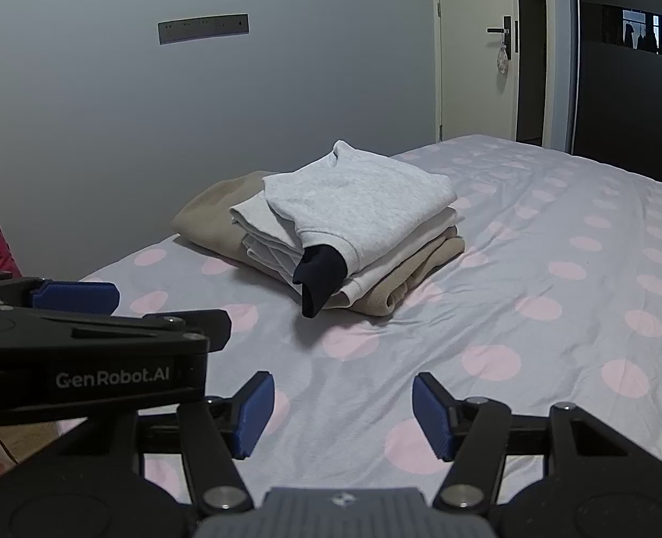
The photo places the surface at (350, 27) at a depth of 6 feet.
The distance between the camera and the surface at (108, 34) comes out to 4 feet.
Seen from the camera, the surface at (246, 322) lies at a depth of 2 feet.
